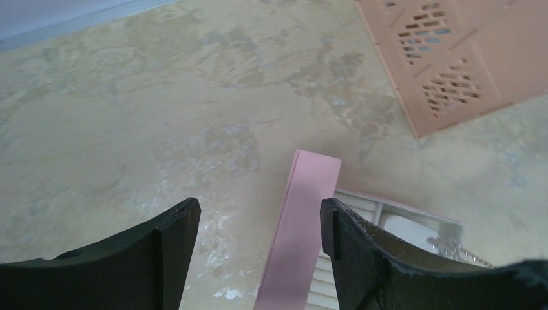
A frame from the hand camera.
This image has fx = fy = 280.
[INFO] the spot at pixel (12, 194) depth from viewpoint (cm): 38.0
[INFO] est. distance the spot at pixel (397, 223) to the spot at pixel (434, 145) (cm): 17.2
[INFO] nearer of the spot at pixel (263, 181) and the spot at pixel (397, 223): spot at pixel (397, 223)
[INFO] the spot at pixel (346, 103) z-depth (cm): 42.6
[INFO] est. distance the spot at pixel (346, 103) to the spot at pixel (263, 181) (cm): 17.5
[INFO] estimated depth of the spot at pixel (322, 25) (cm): 44.1
